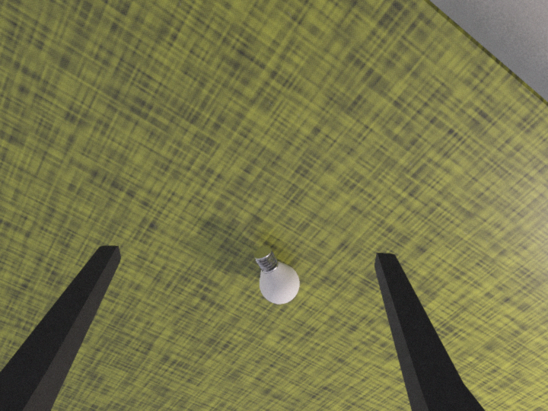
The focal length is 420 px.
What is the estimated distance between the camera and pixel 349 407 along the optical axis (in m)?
0.420

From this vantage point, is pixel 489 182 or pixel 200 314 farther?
pixel 200 314

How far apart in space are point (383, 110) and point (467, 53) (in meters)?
0.055

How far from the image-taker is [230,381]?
1.316ft

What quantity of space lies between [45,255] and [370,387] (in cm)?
30.9

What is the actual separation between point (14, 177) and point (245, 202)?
0.158 meters

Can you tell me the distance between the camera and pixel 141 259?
12.74 inches

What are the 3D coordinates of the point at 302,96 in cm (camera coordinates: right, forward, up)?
(1.7, 25.5, 6.6)

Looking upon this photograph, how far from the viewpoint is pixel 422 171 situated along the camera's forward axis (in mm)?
280

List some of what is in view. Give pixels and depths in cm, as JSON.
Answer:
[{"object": "bulb", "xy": [275, 277], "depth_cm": 30.0}]

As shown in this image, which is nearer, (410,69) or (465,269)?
(410,69)

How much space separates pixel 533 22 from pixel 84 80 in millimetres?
931

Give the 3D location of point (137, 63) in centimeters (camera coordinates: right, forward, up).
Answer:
(-8.0, 24.6, 8.3)

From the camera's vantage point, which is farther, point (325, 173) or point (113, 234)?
point (113, 234)

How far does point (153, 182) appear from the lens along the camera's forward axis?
288mm

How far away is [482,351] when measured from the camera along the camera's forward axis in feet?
1.223

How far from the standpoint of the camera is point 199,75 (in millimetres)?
249

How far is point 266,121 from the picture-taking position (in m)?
0.264
